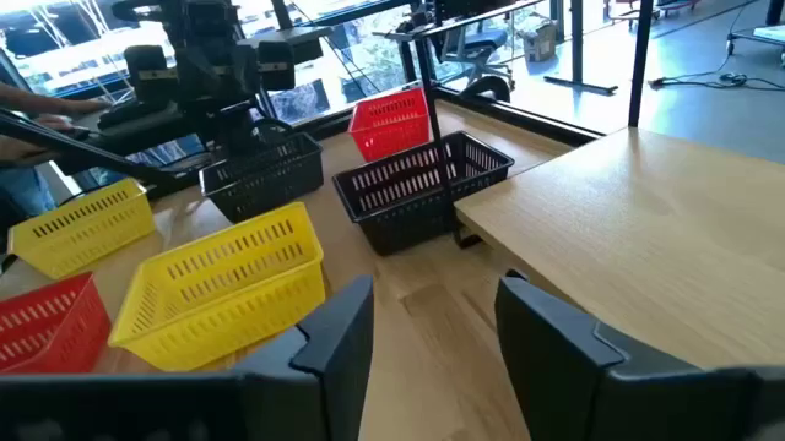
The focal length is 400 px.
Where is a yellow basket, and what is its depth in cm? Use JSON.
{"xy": [66, 238], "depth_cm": 49.7}
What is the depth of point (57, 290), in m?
0.36
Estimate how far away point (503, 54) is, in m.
3.74
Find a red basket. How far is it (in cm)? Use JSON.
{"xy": [53, 348], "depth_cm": 28.4}
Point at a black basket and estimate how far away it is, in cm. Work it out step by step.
Position in the image: (252, 183)
Opposite edges: (211, 198), (320, 158)
Apparent size = sqrt((320 - 211)^2 + (198 - 158)^2) = 116 px
True size ≈ 14.4 cm
Depth = focal length * true size / apparent size = 400 * 14.4 / 116 = 49.7 cm
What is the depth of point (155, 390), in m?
0.04
